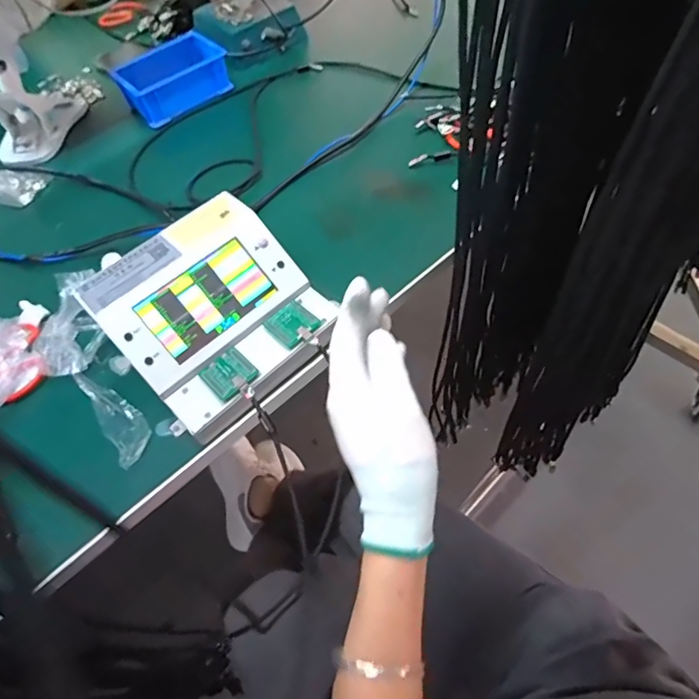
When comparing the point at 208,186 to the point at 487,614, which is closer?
the point at 487,614

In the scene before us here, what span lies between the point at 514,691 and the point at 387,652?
22.9 centimetres

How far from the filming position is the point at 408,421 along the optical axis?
296mm

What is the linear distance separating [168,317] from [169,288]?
2.5 cm

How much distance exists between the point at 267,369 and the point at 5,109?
1.887 feet

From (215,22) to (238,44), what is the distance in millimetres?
52

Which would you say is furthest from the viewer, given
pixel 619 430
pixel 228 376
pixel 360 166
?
pixel 619 430

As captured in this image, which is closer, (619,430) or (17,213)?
(17,213)

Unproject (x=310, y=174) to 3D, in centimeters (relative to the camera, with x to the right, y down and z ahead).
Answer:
(-4.8, -21.5, 61.3)

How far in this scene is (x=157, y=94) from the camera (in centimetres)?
68.2

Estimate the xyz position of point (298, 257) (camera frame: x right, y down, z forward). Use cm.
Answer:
(-5.5, -10.0, 54.1)

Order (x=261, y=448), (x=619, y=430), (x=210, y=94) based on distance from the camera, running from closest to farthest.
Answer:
1. (x=210, y=94)
2. (x=619, y=430)
3. (x=261, y=448)

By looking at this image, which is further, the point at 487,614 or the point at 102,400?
the point at 487,614

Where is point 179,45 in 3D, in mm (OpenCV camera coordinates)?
(-247, -441, 723)

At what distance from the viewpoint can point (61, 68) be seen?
103.1cm

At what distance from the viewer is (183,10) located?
32.87 inches

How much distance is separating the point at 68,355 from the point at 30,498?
129mm

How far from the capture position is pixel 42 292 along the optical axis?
53.2cm

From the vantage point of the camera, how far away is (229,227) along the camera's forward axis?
0.46 meters

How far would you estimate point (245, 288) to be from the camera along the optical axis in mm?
458

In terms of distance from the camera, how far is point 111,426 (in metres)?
0.44

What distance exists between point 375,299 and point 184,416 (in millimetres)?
190

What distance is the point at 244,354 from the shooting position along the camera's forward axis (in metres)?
0.44
